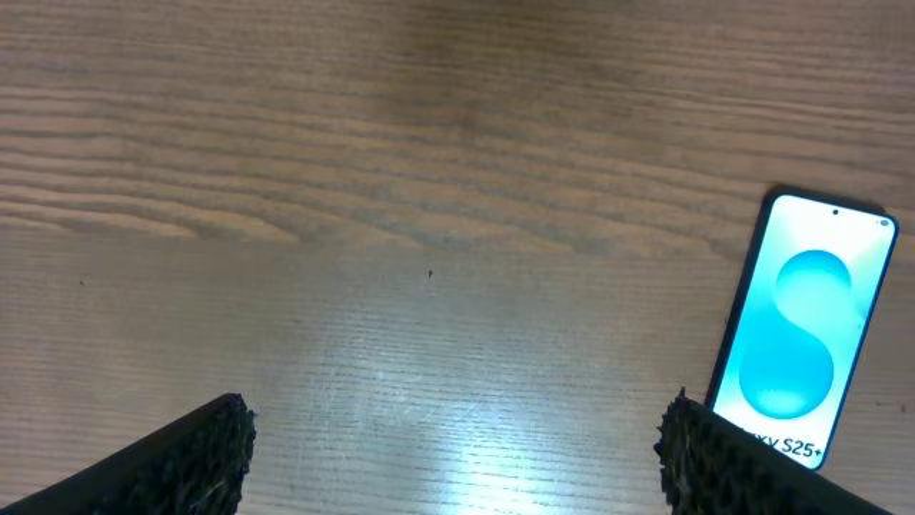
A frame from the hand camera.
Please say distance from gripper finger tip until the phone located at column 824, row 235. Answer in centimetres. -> approximately 27 centimetres
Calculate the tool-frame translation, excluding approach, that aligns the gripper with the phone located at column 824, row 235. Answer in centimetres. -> right: 21 centimetres; down: 3 centimetres
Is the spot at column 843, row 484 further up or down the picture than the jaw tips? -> down
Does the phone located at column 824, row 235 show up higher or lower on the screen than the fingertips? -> higher
